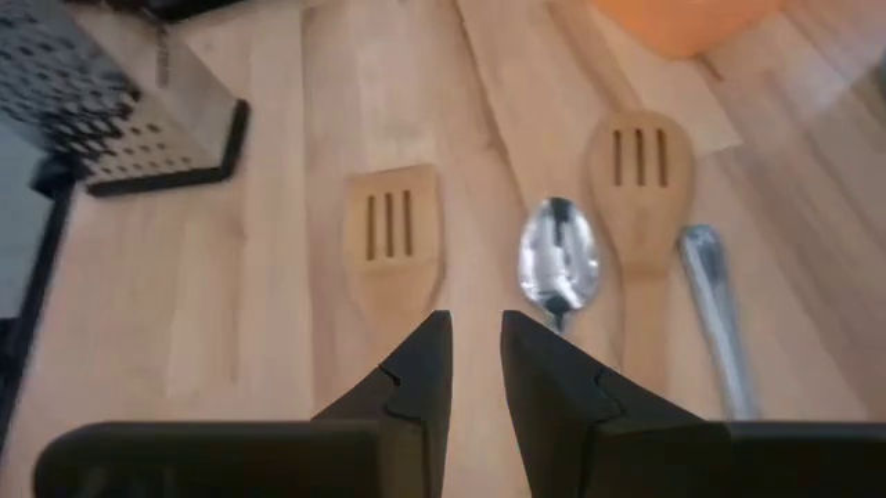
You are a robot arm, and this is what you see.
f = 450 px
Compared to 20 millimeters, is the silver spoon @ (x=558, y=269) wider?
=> yes
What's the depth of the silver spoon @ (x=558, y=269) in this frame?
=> 231 millimeters
